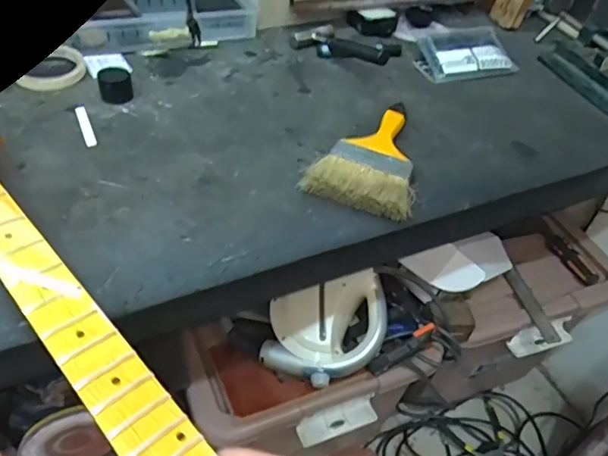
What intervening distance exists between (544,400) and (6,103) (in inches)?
50.91

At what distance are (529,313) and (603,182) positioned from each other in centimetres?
32.8

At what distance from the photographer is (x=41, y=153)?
1.881 feet

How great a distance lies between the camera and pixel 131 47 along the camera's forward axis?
0.78 m

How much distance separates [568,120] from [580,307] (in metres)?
0.40

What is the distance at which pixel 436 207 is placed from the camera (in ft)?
1.87

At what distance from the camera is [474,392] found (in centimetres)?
123.8

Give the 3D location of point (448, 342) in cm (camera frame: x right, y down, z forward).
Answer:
(23.6, 18.8, 82.8)

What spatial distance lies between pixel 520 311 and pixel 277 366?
490 mm

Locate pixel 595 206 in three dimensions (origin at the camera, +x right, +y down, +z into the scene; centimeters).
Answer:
(62.1, -4.6, 108.1)

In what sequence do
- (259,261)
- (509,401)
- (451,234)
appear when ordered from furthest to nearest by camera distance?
(509,401) > (451,234) > (259,261)

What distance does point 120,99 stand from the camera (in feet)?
2.17

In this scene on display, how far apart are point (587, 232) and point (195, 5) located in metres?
0.91

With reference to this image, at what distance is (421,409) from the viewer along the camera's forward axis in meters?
1.18

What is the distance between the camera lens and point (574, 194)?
2.289 ft

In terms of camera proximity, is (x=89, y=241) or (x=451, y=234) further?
(x=451, y=234)

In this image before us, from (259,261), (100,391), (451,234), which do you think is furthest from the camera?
(451,234)

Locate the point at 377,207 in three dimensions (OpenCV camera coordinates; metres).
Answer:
(0.078, -0.022, 0.543)

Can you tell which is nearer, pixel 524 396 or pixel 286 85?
pixel 286 85

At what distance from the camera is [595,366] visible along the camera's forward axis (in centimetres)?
115.5

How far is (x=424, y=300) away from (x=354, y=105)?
39.1 cm

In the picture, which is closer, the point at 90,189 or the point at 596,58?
the point at 90,189

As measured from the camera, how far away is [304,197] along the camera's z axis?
56.1 centimetres
